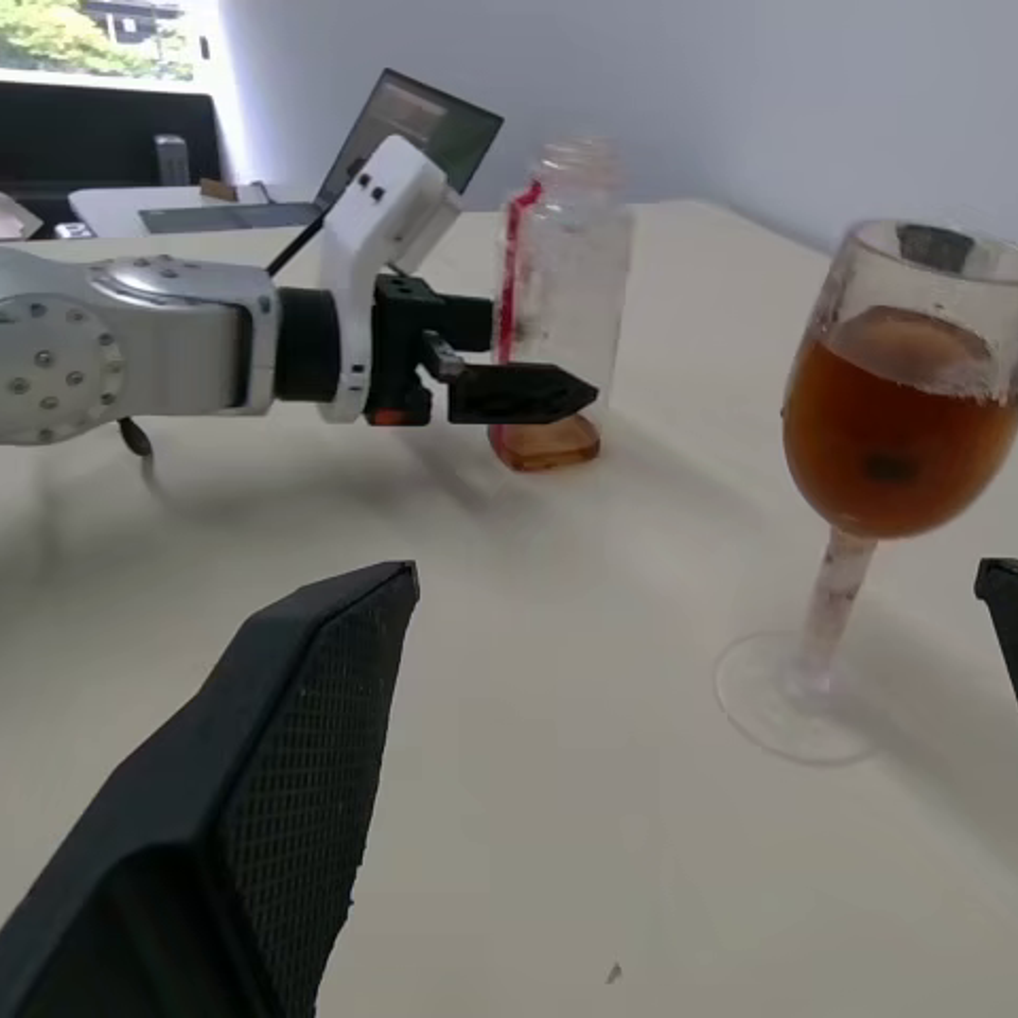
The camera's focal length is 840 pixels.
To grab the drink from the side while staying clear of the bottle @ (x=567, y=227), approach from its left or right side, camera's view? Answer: right
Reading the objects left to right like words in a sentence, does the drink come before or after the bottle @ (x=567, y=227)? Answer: after
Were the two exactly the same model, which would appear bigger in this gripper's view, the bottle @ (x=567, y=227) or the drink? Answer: the drink
